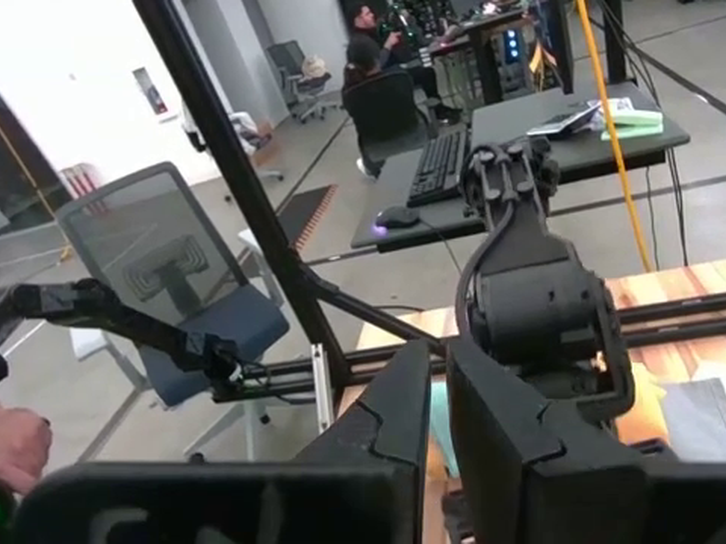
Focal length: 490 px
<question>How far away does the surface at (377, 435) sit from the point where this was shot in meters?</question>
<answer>0.06 metres</answer>
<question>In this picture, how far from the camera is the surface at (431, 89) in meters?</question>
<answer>3.82 metres</answer>
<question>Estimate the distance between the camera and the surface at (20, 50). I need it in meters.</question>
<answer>4.72 metres</answer>
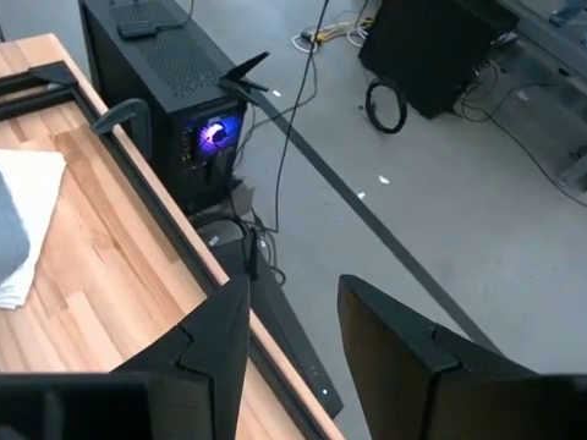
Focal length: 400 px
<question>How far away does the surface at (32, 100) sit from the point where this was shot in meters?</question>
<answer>0.62 metres</answer>
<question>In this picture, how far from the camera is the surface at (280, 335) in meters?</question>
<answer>0.92 metres</answer>
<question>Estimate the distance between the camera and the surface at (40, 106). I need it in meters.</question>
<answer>0.63 metres</answer>
